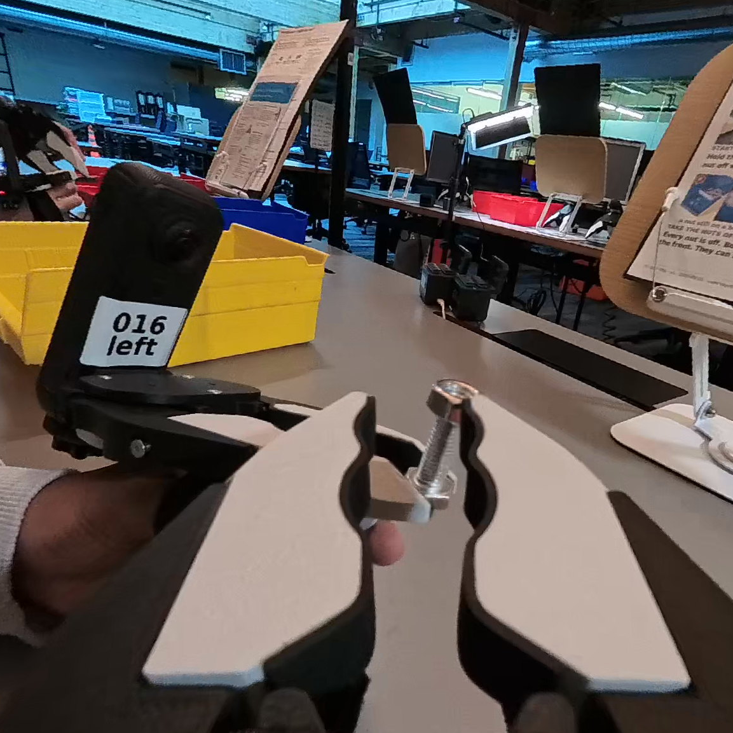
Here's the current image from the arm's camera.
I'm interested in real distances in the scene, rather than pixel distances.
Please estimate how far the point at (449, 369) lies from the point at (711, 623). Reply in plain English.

~53.5 cm

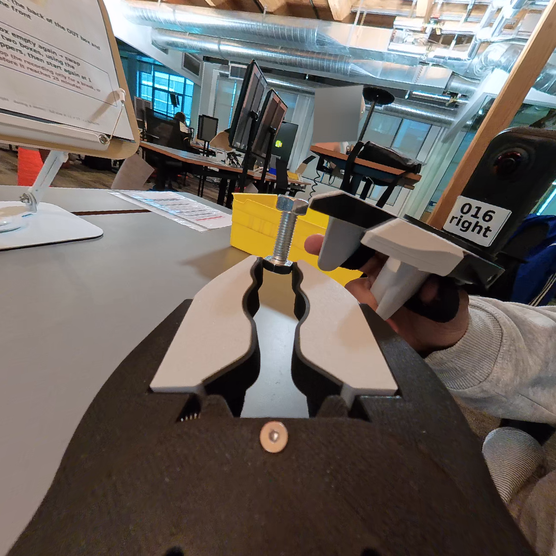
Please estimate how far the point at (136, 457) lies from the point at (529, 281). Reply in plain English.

~228.0 cm

